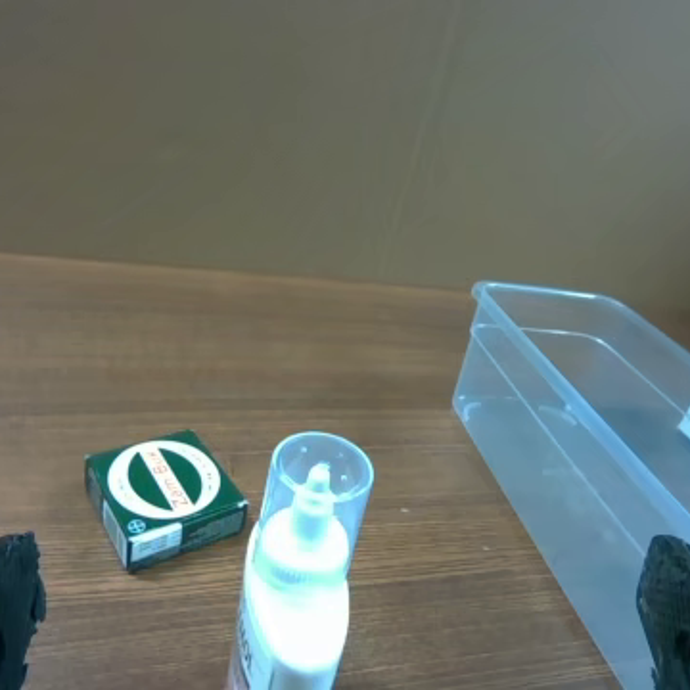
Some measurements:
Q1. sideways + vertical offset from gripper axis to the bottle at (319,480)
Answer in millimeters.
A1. The sideways and vertical offset from the gripper's axis to the bottle at (319,480) is 6 millimeters to the left and 40 millimeters down.

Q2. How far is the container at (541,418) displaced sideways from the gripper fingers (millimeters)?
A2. Just about 118 millimeters to the right.

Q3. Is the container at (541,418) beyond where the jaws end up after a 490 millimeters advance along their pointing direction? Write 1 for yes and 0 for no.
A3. 0

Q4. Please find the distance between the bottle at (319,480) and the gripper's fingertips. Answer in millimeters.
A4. 82 millimeters.

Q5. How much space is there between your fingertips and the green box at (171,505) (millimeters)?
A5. 233 millimeters away.

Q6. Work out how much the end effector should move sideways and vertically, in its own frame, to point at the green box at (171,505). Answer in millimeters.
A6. Shift 85 millimeters to the left and 134 millimeters down.

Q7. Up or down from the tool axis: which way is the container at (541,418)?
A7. To aim directly at the container at (541,418), the end effector must shift, in its own frame, down.

